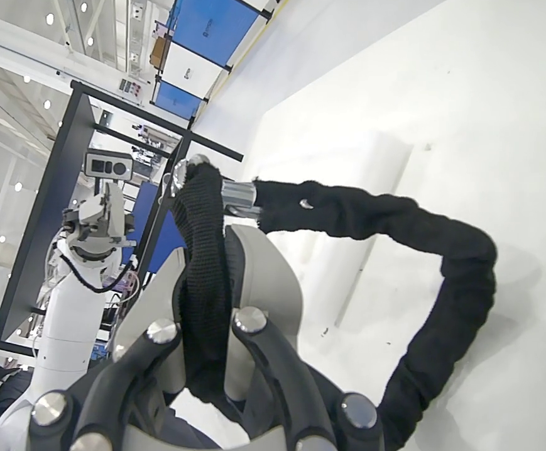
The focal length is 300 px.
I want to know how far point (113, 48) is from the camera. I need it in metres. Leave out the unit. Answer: 5.394
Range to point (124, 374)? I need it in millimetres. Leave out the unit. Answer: 65
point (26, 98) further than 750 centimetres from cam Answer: No.
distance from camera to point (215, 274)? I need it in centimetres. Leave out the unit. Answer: 9.9
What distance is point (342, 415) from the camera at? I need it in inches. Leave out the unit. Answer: 2.6
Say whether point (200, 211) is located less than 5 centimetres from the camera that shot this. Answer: No.
